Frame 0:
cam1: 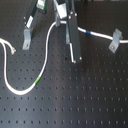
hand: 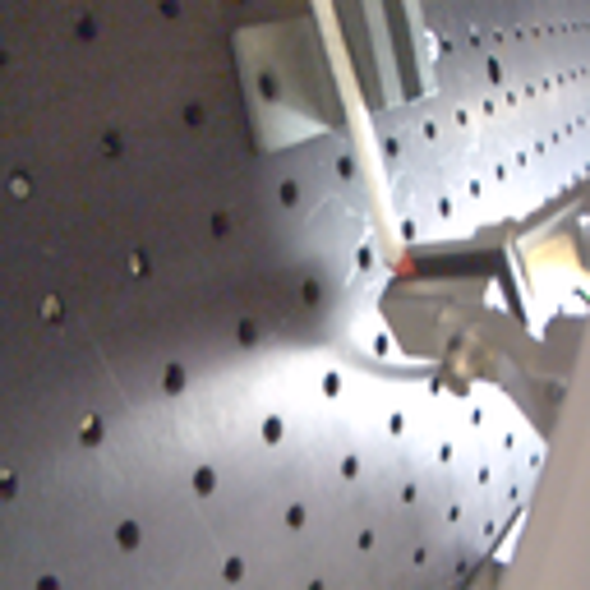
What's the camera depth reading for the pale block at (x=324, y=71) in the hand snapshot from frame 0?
Roughly 6 inches.
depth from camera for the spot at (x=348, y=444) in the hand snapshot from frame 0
6 inches or so.
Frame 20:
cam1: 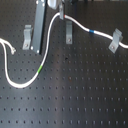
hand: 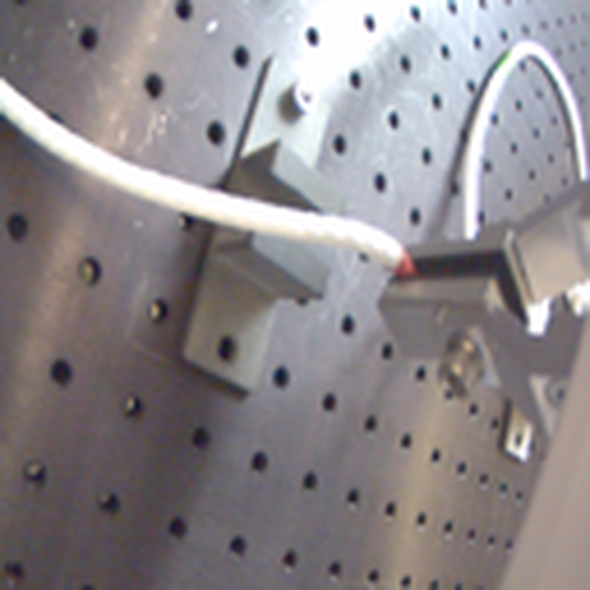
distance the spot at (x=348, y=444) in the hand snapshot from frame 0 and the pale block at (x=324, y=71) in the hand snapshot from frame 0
Estimated: 4 inches.
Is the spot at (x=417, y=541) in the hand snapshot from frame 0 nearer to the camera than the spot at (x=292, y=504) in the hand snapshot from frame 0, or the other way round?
The spot at (x=292, y=504) in the hand snapshot from frame 0 is closer to the camera.
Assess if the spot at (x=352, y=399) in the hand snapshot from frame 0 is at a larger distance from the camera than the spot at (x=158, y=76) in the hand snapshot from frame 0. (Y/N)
Y.
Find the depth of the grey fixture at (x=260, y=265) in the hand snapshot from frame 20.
Close to 6 inches.
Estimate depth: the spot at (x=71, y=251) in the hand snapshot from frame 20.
It's about 5 inches away.
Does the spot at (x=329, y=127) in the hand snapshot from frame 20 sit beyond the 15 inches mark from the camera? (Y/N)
N.
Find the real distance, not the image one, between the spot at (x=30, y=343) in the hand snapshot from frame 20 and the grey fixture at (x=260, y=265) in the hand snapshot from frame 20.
They're about 3 inches apart.
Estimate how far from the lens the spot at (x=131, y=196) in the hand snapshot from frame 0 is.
5 inches, roughly.
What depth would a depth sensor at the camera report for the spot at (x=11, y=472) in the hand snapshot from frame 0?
4 inches or so.
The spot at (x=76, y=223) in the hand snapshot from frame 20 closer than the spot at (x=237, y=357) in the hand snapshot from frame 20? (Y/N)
Y.
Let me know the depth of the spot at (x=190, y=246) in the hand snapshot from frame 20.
Roughly 6 inches.
